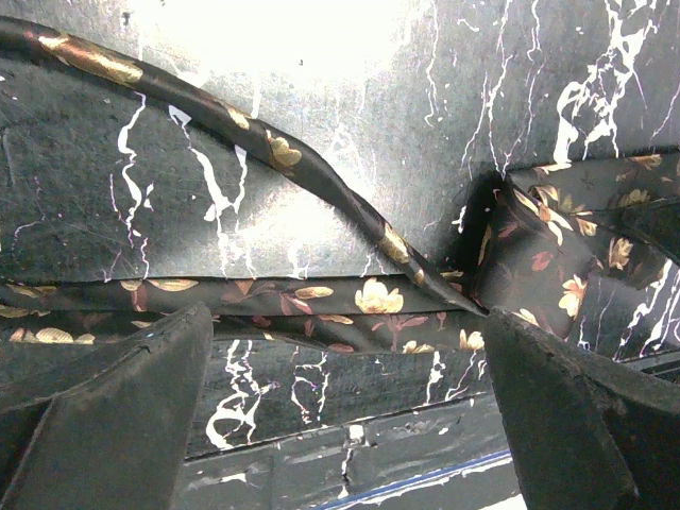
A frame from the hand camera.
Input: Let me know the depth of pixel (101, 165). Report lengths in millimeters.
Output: Approximately 184 millimeters.
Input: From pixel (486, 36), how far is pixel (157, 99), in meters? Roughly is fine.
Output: Roughly 0.16 meters in a straight line.
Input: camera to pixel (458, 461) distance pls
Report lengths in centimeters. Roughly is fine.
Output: Roughly 35 centimeters from the viewpoint.
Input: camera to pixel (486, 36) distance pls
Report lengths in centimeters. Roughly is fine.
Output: I'd say 23 centimeters.
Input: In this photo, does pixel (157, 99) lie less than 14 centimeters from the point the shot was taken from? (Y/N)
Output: N
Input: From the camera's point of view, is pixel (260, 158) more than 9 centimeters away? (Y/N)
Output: Y
